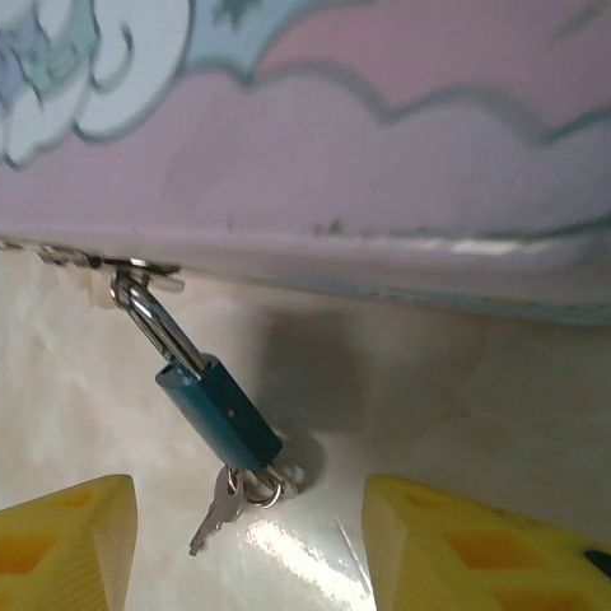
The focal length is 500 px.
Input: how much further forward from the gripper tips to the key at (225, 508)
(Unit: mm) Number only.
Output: 27
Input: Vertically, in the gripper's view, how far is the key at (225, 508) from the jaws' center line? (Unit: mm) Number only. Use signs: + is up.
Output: -31
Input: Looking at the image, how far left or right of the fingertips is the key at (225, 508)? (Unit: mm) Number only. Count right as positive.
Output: -6
